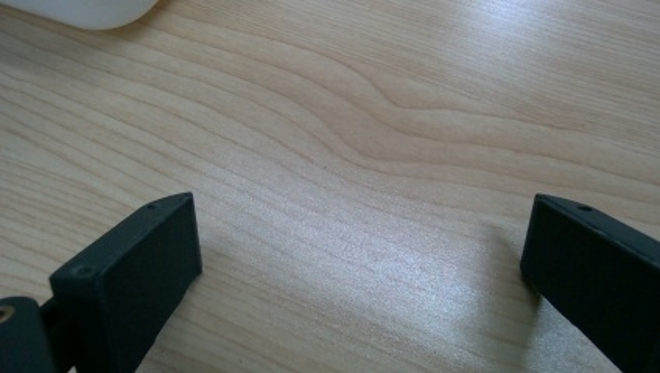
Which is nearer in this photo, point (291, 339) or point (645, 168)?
point (291, 339)

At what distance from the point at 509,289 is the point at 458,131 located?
5.5 cm

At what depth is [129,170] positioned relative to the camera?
113 mm

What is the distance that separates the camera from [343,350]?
0.09 m

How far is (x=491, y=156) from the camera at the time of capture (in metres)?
0.12

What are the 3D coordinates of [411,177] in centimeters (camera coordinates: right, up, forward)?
(2.7, 0.3, 11.2)

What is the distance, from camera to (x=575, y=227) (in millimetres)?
71

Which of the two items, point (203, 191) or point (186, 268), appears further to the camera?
point (203, 191)

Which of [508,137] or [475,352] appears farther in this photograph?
[508,137]

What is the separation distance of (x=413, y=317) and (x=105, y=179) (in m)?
0.11

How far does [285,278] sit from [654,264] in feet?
0.26

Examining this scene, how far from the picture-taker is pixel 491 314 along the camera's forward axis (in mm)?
94

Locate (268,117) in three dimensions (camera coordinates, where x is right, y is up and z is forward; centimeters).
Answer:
(-2.2, 2.5, 12.3)

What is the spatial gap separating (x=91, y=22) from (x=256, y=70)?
2.54 inches

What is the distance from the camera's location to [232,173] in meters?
0.11

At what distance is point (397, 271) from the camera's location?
0.325 ft

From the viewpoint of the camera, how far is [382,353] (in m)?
0.09
